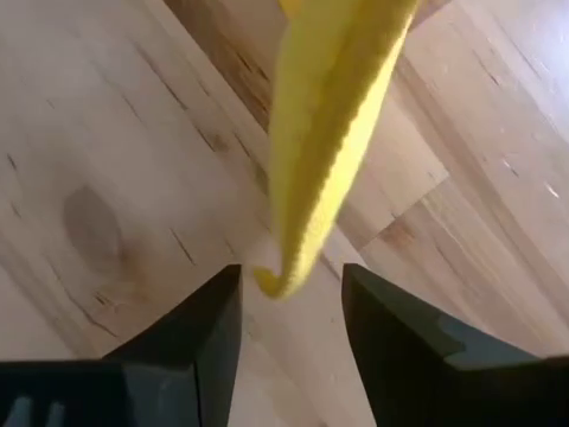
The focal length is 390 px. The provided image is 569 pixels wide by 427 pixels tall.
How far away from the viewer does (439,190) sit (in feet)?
0.451

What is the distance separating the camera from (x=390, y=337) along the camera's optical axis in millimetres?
77

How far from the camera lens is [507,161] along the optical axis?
14.2 cm

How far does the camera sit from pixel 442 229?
13.7 cm

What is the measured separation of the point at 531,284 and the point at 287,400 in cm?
9.4

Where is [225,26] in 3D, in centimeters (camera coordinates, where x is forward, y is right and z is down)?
(13.1, -2.0, -6.4)

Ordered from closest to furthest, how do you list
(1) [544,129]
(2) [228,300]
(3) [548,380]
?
(3) [548,380], (2) [228,300], (1) [544,129]

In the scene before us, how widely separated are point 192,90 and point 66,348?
3.65 inches

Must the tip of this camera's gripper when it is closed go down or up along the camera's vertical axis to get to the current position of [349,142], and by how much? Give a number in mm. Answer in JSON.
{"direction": "up", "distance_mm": 34}

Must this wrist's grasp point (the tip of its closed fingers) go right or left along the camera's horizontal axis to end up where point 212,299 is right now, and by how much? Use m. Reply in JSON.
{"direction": "left", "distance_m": 0.018}

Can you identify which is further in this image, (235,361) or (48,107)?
(48,107)

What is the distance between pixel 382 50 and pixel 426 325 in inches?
2.01

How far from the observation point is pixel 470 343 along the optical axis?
6.5cm

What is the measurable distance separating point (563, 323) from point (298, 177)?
11.9 centimetres

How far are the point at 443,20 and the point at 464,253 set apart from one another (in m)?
0.083

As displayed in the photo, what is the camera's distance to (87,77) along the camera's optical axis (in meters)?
0.123

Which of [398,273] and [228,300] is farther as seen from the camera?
[398,273]

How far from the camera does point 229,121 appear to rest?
12.9 centimetres

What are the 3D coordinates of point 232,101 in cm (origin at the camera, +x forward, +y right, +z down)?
(13.0, -1.8, -3.8)

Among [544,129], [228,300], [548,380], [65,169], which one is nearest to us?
[548,380]

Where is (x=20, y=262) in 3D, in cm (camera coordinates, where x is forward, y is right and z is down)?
(11.7, -8.4, 1.6)

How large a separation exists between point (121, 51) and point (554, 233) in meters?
0.163

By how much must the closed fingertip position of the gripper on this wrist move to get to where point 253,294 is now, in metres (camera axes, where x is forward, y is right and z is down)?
(0.016, -0.014, 0.007)

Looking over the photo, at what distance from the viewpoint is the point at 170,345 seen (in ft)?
0.198

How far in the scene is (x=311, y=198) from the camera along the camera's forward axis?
0.086 metres

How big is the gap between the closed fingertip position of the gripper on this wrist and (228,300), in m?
0.034

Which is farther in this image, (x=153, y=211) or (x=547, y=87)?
(x=547, y=87)
